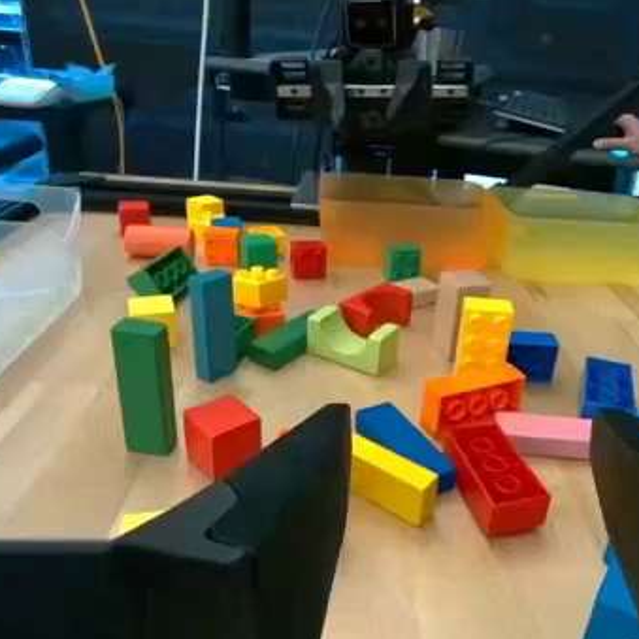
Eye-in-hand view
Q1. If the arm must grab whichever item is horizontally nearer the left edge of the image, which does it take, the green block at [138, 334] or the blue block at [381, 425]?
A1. The green block

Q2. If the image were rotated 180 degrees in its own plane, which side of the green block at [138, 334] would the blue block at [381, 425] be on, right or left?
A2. Left

